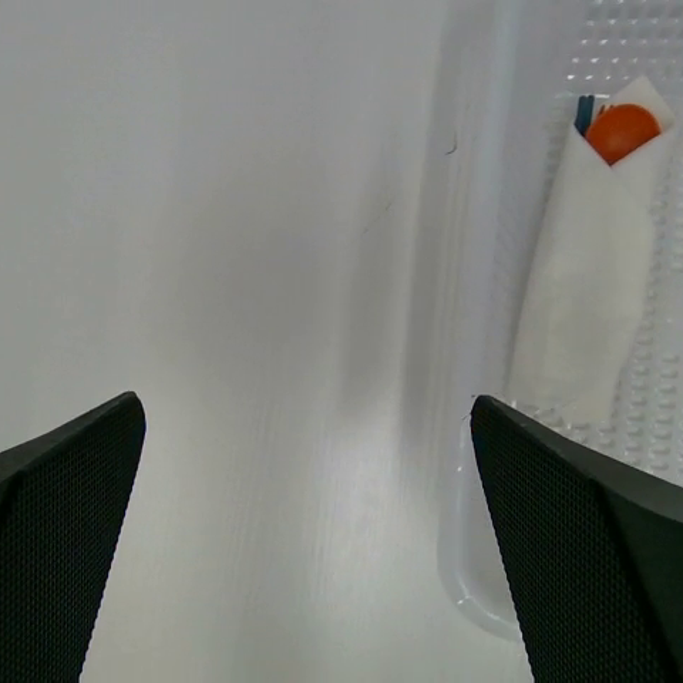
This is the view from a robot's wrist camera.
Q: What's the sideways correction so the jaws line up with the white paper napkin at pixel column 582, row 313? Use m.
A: My estimate is 0.166m right.
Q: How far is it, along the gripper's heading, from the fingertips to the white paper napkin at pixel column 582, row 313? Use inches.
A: 5.8in from the fingertips.
